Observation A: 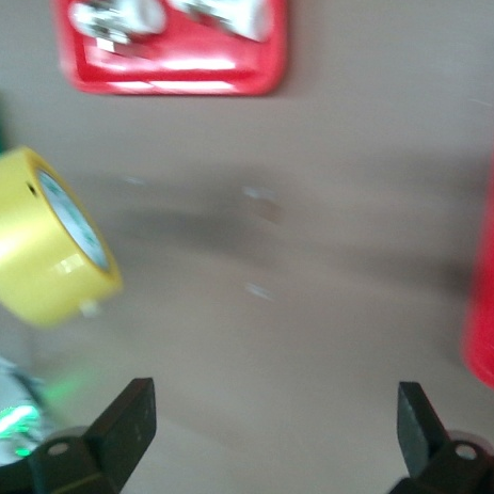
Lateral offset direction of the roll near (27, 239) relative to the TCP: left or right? left
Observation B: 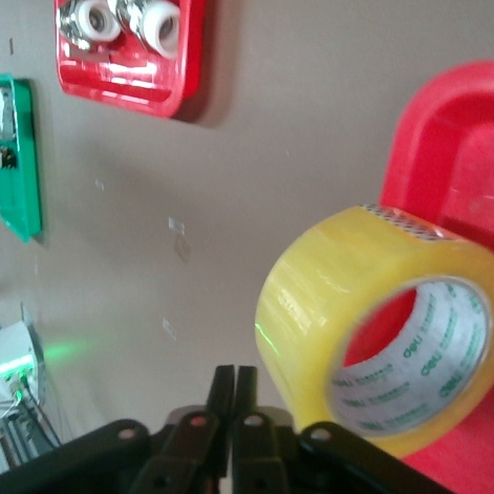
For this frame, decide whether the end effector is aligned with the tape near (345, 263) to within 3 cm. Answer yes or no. No.
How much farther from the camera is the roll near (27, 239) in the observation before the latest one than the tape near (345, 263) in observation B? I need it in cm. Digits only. 10.1
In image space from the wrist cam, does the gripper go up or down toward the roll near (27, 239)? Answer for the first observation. up
